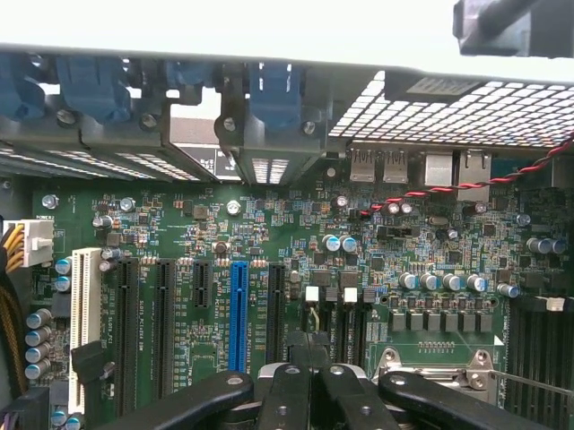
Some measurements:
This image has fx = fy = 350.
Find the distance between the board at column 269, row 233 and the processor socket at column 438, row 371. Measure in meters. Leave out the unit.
0.126
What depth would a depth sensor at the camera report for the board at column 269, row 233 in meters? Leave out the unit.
0.201
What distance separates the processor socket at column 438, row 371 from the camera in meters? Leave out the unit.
0.203
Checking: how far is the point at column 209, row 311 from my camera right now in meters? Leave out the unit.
0.200
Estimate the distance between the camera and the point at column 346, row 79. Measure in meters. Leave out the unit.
0.094
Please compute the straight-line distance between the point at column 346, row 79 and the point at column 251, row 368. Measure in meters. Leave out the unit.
0.168
